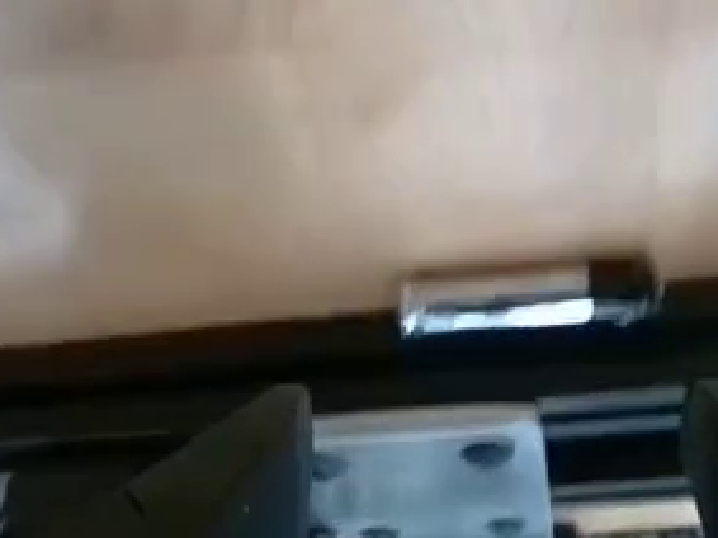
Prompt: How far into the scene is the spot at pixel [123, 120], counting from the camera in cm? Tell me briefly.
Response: The spot at pixel [123, 120] lies at roughly 11.1 cm from the camera.

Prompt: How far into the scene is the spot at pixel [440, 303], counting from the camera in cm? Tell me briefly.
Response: The spot at pixel [440, 303] lies at roughly 14.0 cm from the camera.

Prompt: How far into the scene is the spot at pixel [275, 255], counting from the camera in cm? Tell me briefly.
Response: The spot at pixel [275, 255] lies at roughly 13.6 cm from the camera.

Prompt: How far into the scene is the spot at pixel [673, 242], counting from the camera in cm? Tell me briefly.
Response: The spot at pixel [673, 242] lies at roughly 13.0 cm from the camera.

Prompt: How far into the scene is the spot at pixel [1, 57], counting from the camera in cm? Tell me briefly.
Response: The spot at pixel [1, 57] lies at roughly 10.2 cm from the camera.

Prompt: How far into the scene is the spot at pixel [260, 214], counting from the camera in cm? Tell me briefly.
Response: The spot at pixel [260, 214] lies at roughly 12.7 cm from the camera.

